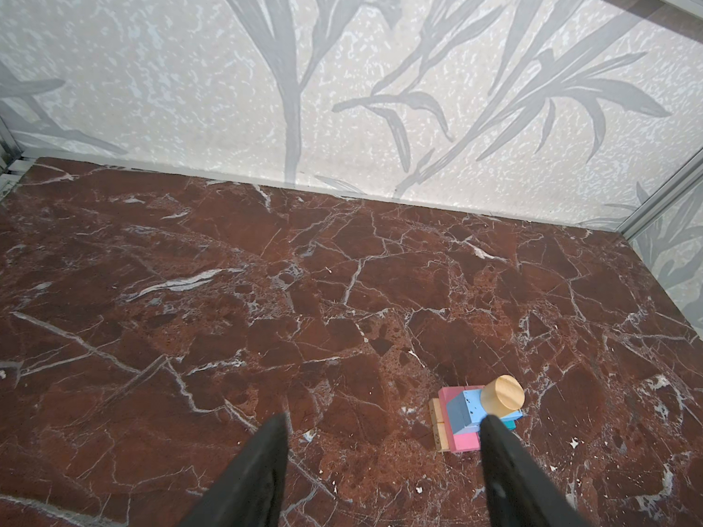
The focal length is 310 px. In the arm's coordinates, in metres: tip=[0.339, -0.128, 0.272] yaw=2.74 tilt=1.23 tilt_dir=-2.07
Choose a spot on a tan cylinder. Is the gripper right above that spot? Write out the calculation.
Tan cylinder: pixel (502, 398)
Spot straight below the gripper: (299, 526)
Offset right in the picture ≈ 0.160 m
Offset up in the picture ≈ 0.081 m
Picture right, in the arm's axes = (cos(yaw), sin(yaw)) = (cos(2.74), sin(2.74)) = (-0.920, 0.391)
Picture up, in the arm's axes = (-sin(yaw), cos(yaw)) = (-0.391, -0.920)
Move = offset right * picture right + offset up * picture up = 0.160 * (-0.920, 0.391) + 0.081 * (-0.391, -0.920) = (-0.179, -0.012) m
Target = tip + move = (0.339, -0.128) + (-0.179, -0.012) = (0.160, -0.140) m
Length of the move = sqrt((-0.179)^2 + (-0.012)^2) = 0.179 m
Lined up (within 0.02 m)? 0.179 >= 0.02, so no
